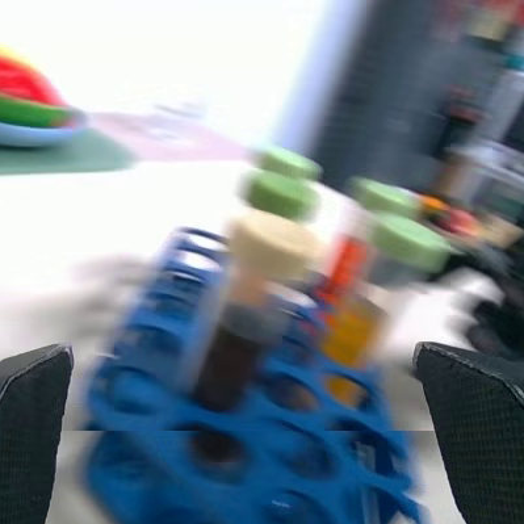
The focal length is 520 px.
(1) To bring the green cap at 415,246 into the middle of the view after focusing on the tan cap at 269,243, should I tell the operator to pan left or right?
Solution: Right.
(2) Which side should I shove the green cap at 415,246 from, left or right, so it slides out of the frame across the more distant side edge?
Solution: Right.
